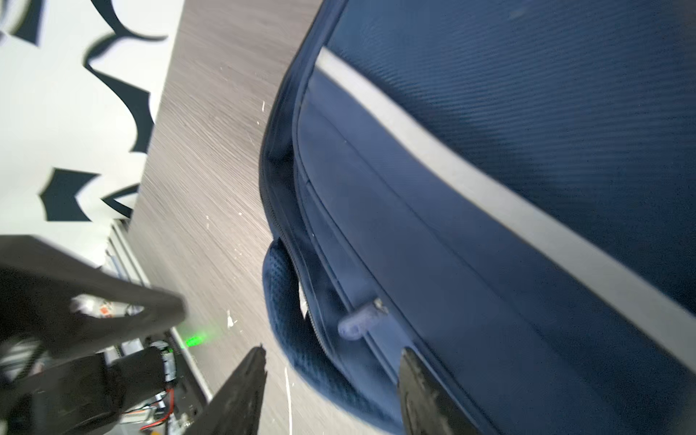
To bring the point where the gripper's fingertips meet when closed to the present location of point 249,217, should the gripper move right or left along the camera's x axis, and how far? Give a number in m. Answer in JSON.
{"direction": "left", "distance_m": 0.104}

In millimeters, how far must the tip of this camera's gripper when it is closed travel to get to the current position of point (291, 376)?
197

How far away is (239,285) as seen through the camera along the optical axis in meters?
0.30

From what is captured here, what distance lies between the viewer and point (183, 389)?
1.142 ft

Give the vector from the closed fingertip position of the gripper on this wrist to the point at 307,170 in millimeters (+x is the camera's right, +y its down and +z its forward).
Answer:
(-16, -76, 47)

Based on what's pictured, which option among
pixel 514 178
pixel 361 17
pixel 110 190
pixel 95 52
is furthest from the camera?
pixel 110 190

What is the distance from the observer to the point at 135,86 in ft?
1.41

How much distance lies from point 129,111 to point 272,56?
34.7cm

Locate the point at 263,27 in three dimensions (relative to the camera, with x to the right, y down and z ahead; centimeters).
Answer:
(-8.5, -21.0, 28.6)

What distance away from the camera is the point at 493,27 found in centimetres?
8.9

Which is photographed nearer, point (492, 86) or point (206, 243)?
point (492, 86)

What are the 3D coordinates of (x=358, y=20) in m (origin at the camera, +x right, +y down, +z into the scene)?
(0.011, -0.094, 0.124)

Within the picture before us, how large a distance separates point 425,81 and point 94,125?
569mm

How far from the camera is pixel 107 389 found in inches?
11.16

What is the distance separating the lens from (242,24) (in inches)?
12.11

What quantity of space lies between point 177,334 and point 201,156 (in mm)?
259

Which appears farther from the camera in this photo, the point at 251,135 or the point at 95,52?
the point at 95,52

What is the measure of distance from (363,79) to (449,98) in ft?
0.14

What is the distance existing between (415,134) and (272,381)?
0.931ft

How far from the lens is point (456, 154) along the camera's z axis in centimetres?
9.3

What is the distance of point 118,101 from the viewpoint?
426mm

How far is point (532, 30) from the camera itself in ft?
0.27

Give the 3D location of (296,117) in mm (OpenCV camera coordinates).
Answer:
(-24, -57, 149)

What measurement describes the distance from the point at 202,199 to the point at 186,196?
45 mm

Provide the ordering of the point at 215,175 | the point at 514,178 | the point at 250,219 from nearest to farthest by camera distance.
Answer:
1. the point at 514,178
2. the point at 250,219
3. the point at 215,175

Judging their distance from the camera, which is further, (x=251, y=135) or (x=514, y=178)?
(x=251, y=135)

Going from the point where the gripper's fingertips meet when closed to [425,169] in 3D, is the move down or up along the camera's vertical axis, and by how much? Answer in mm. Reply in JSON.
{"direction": "up", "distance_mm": 69}
